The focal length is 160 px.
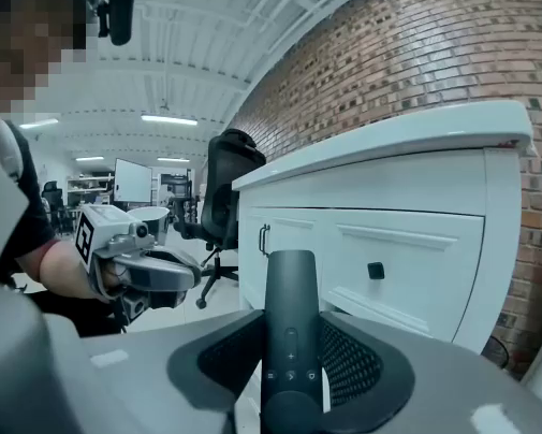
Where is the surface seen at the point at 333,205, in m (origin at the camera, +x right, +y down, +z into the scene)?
(0.138, -0.027, 0.344)

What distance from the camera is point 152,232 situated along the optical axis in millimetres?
1834

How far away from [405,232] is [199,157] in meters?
5.475

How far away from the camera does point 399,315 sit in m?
0.190

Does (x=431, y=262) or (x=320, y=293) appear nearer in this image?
(x=431, y=262)

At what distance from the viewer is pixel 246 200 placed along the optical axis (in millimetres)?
833

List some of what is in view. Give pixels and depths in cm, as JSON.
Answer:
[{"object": "slim black remote", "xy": [292, 347], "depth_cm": 8.2}]

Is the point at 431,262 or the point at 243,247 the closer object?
the point at 431,262

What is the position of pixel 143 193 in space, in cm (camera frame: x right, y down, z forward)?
(-312.2, -60.7, 349.6)

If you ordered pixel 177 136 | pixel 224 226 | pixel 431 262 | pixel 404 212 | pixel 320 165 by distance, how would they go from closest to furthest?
pixel 431 262
pixel 404 212
pixel 320 165
pixel 224 226
pixel 177 136

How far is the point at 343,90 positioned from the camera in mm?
777

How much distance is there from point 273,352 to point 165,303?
199 mm

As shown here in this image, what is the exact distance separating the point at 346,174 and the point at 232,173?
35.06 inches

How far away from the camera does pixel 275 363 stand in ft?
0.256

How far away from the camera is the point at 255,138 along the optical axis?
1.946 metres

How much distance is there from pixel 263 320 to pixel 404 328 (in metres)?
0.266

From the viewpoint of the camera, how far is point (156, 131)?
4.065 meters

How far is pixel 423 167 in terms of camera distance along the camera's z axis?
17.2cm
